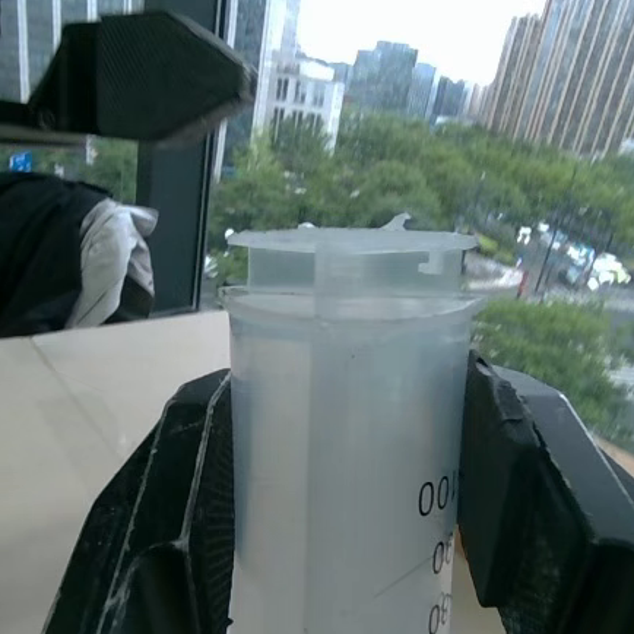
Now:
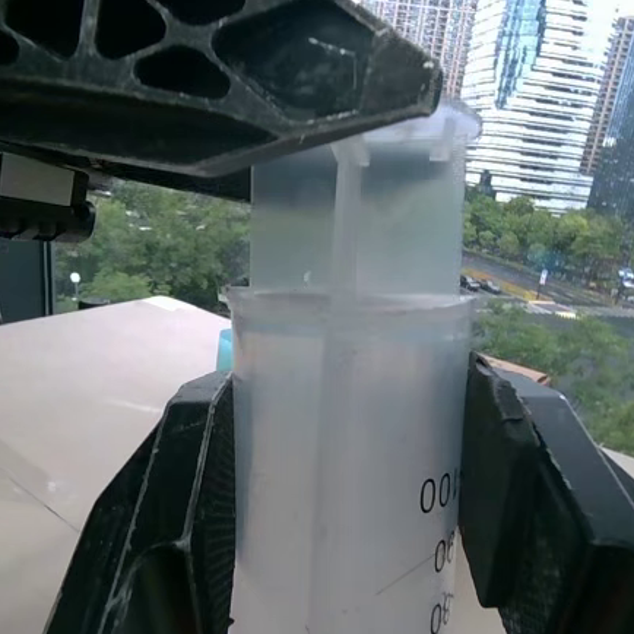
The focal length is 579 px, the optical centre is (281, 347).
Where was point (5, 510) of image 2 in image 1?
hidden
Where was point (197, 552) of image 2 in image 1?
on the gripper
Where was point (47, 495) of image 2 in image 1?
hidden
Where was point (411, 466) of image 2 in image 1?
moved
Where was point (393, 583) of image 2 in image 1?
moved
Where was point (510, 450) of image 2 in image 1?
on the gripper
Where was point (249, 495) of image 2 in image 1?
moved
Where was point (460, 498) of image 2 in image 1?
on the gripper
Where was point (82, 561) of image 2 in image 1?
on the gripper
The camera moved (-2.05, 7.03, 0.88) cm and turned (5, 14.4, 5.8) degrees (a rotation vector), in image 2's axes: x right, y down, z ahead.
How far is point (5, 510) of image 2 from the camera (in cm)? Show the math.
In image 1: hidden, so can't triangulate
Estimated depth ≈ 34.5 cm
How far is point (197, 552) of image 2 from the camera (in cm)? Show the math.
In image 1: it moves with the camera, so can't triangulate
Estimated depth ≈ 6.4 cm
